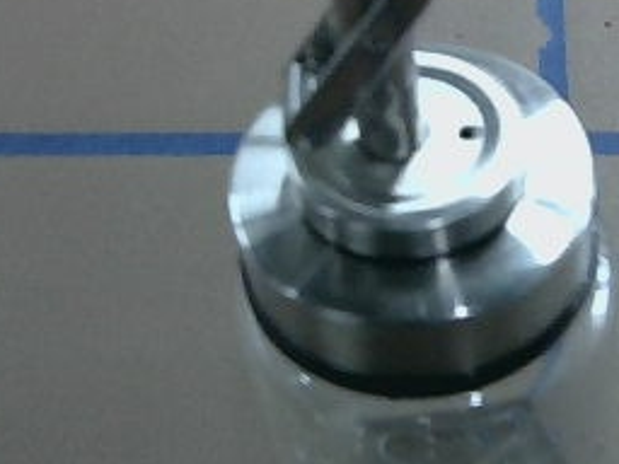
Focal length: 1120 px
What is the distance between the camera and the surface at 421,317? -> Around 14.5cm.
I want to know how far the surface at 487,332 is from the camera. -> The surface at 487,332 sits about 14.8cm away.
what is distance of the surface at 13,211 to the camera -> Approximately 37.9cm.
Quick sanity check: the surface at 533,18 more than 21cm out from the camera? -> Yep.
Compute the depth of the surface at 49,105 in camera coordinates. -> Somewhere near 40.6cm.
